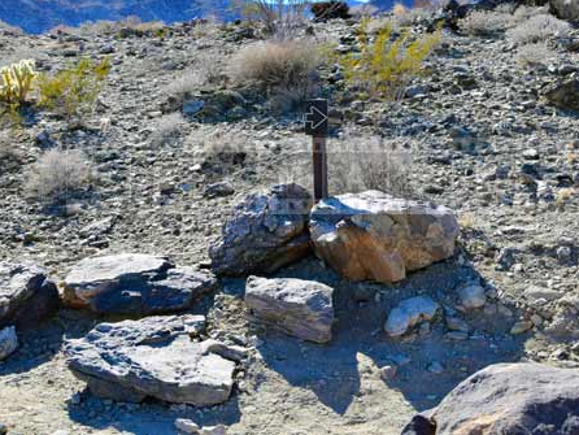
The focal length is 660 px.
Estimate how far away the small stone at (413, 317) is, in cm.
424.6
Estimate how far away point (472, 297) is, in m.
4.307
